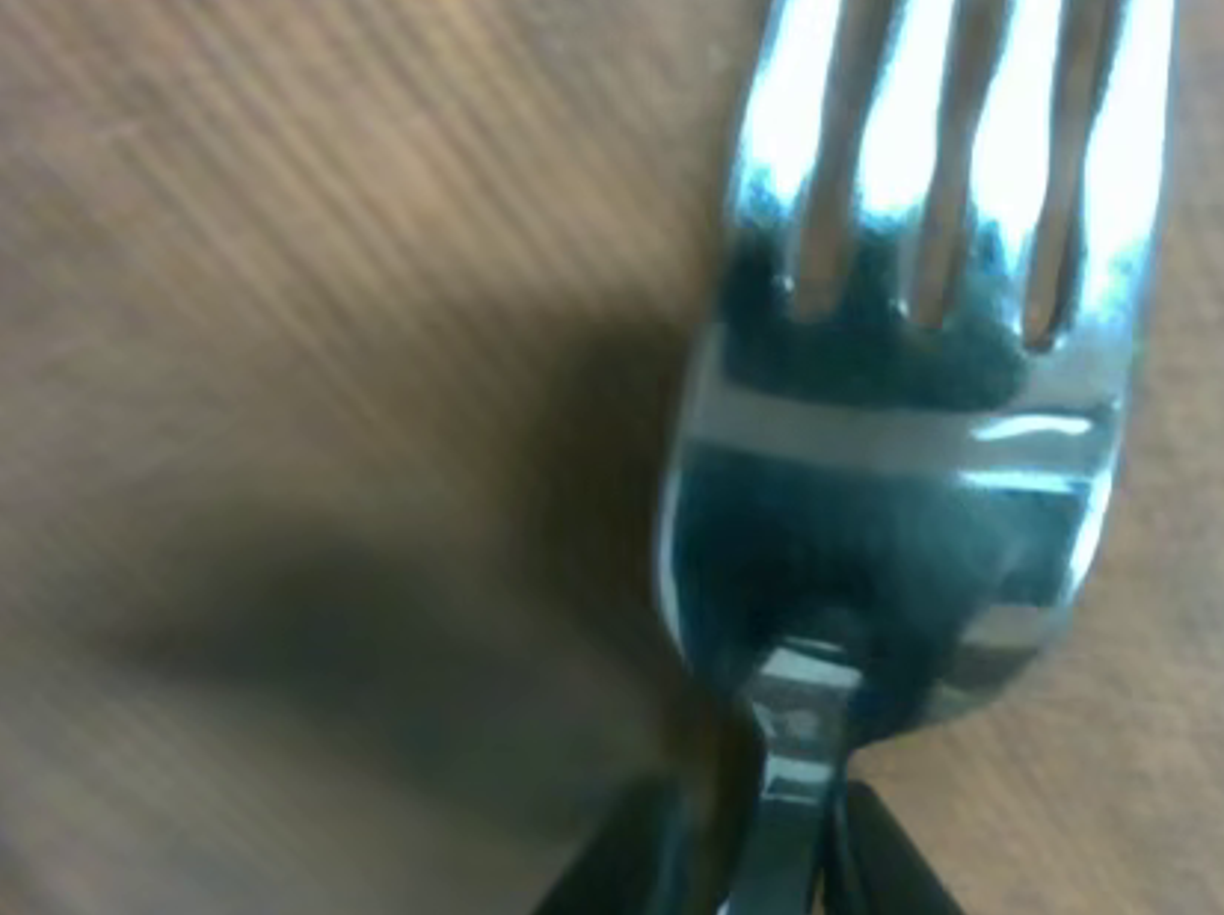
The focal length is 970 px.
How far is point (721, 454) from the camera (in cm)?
7.0
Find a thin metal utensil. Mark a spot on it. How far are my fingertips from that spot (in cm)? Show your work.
Where the fingertips would meet: pixel (742, 826), depth ≈ 9.5 cm
Thin metal utensil: pixel (893, 445), depth ≈ 6.9 cm
Ahead = object depth - fingertip depth = 6.9 - 9.5 = -2.6 cm
Right of the fingertips ≈ 1.1 cm
Down from the fingertips ≈ -3.7 cm
Total distance = √(ahead² + right² + down²) = √((-2.6)² + 1.1² + (-3.7)²) = 4.7 cm
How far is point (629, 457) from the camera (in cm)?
7.7
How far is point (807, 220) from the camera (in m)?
0.064
